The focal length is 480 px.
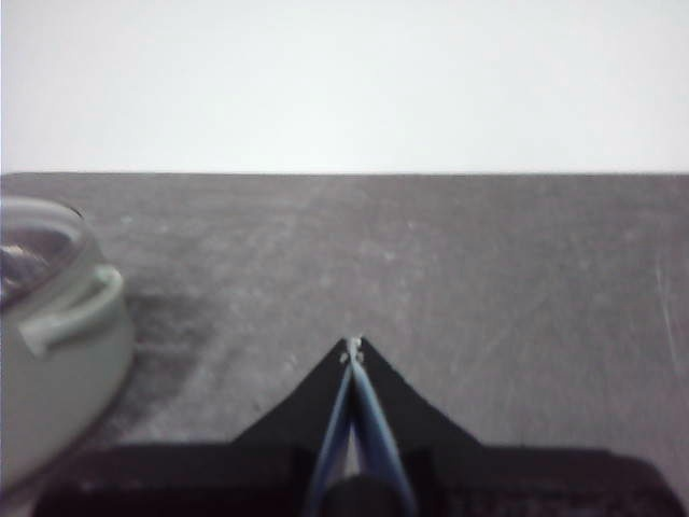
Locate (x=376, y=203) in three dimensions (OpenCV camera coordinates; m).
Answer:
(0.033, -0.079, 0.703)

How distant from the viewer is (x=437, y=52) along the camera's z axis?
0.706m

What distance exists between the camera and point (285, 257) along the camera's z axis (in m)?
0.583

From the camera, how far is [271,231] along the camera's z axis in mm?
648

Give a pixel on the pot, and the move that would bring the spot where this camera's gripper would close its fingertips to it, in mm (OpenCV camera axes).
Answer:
(54, 355), offset (-187, 36, 171)

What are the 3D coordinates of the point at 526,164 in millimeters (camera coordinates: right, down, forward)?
(269, -144, 755)

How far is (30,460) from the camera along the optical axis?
1.006 ft

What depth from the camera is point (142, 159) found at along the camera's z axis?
89.9 centimetres

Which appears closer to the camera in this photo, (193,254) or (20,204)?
(20,204)

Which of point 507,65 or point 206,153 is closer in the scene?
point 507,65

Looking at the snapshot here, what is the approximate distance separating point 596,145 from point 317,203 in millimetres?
421

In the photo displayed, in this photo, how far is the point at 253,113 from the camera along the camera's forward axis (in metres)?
0.811

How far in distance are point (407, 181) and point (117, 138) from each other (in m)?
0.536

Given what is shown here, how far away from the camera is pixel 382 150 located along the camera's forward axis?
2.609 feet

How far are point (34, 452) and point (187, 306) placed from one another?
21.6 cm

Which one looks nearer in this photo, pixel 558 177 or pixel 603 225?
pixel 603 225

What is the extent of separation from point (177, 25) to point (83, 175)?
0.352 metres

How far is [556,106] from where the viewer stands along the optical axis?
2.314 feet
